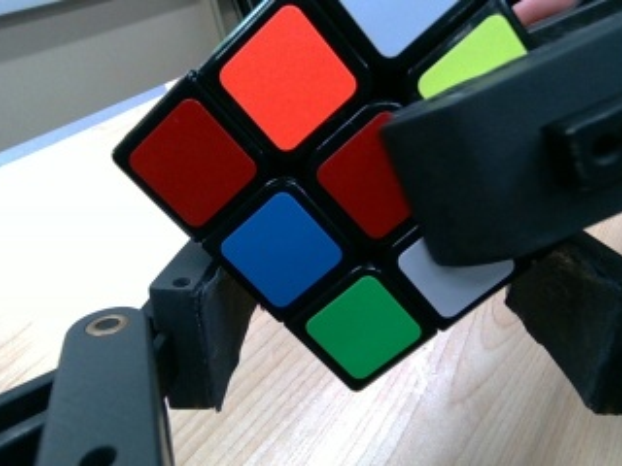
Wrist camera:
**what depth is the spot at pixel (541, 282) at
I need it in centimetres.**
8.5

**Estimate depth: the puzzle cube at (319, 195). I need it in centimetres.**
6.5

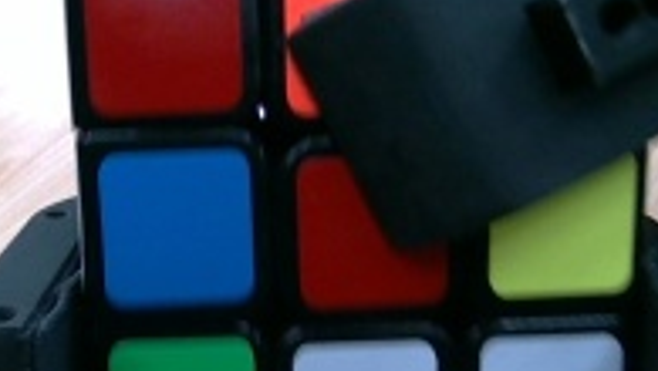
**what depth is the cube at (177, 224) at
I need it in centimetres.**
7.2

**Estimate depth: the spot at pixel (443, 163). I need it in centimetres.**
6.3

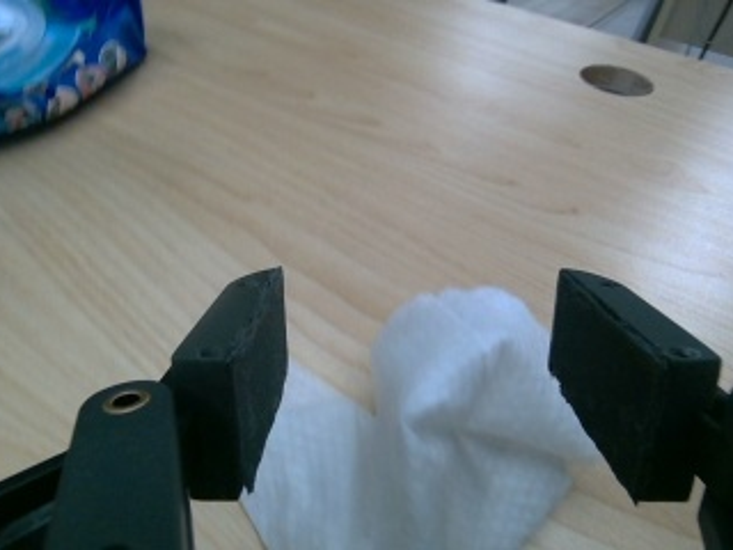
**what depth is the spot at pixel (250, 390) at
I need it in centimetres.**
7.4

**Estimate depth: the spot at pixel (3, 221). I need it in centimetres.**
21.4

